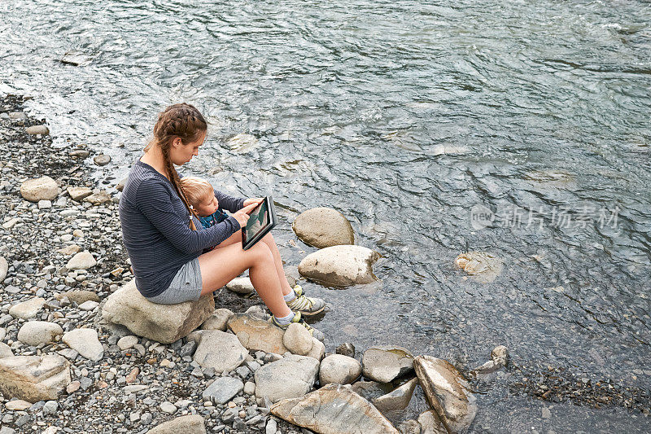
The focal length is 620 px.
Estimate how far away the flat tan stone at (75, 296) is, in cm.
498.0
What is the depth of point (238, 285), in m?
5.352
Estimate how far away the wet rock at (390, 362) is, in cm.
464.8
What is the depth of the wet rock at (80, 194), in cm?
686.3
